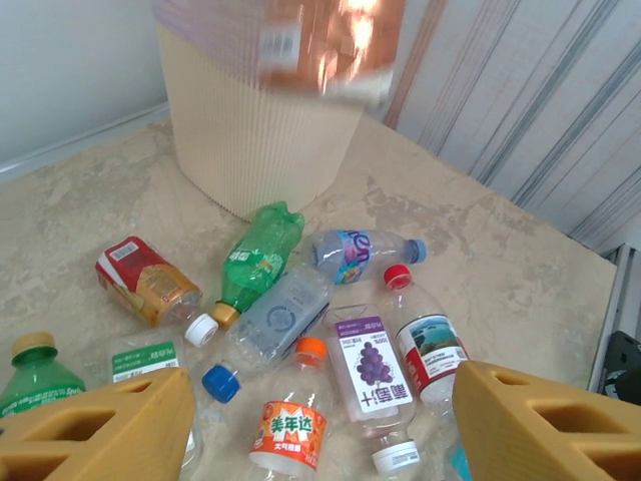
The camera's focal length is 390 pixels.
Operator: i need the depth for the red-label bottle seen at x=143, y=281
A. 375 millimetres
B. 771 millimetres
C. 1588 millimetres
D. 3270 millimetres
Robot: A
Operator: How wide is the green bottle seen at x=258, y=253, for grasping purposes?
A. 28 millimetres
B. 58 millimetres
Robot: B
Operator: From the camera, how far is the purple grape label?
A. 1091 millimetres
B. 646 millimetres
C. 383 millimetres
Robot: C
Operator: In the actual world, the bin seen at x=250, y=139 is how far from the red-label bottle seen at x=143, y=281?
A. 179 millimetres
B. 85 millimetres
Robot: A
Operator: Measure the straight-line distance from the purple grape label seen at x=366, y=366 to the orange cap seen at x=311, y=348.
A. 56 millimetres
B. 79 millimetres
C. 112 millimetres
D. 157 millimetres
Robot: A
